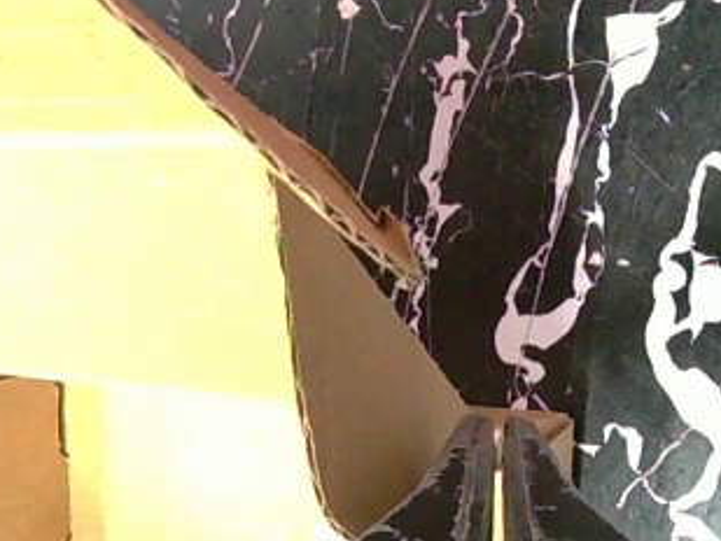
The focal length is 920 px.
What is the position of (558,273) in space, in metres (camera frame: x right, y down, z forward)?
(0.050, 0.001, 0.228)

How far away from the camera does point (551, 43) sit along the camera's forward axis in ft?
0.743

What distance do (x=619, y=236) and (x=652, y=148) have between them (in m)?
0.023

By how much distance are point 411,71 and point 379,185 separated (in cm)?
3.2

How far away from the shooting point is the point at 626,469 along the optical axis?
22.2cm

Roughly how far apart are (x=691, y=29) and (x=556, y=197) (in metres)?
0.051

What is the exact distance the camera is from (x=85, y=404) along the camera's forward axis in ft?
1.021

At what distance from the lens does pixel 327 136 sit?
0.261m

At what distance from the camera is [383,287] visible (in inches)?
10.01

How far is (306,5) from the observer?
262 mm

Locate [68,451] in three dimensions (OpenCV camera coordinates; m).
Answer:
(-0.095, 0.060, 0.317)

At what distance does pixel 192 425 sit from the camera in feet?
0.948

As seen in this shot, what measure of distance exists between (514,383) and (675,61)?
0.090 m

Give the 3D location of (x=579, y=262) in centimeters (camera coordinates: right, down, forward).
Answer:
(5.5, -0.2, 22.5)

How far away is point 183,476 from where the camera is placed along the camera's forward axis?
29.3 cm

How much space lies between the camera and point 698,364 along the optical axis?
8.31 inches

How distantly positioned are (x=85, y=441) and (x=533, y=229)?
170 millimetres
